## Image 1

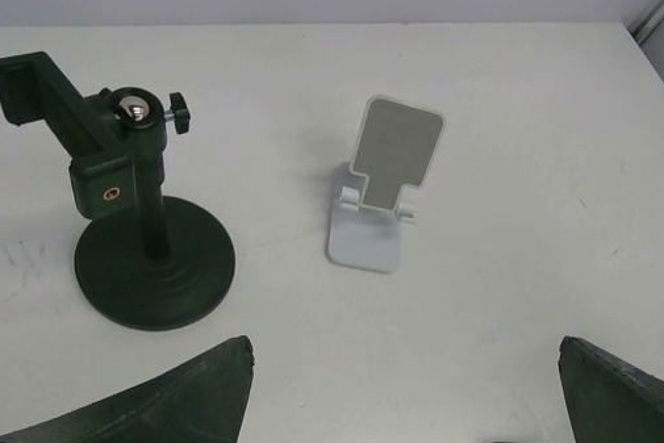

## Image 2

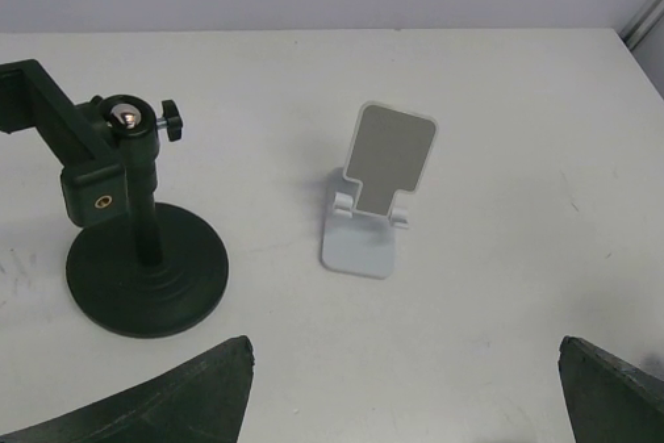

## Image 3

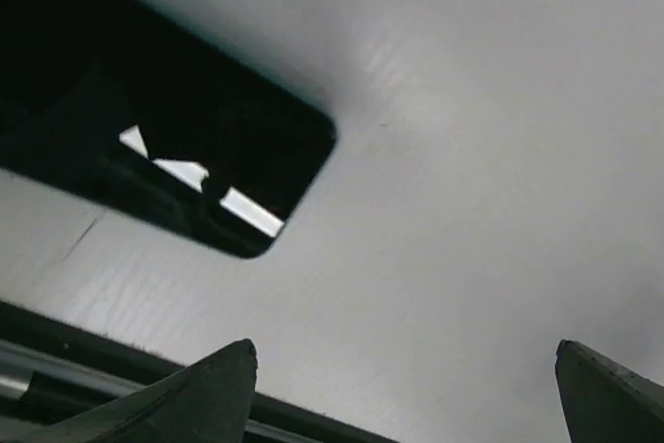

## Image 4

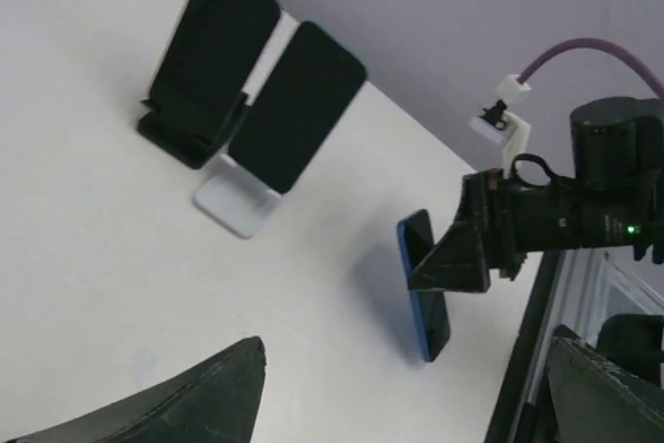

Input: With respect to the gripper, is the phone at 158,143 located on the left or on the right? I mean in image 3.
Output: Left.
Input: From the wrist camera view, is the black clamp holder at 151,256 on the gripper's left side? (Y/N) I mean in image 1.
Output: Y.
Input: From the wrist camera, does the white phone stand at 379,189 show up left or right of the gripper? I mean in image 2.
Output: Left.
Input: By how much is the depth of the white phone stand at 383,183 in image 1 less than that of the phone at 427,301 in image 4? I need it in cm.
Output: 8.1 centimeters.
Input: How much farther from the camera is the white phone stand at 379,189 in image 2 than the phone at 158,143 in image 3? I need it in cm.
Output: 25.1 centimeters.
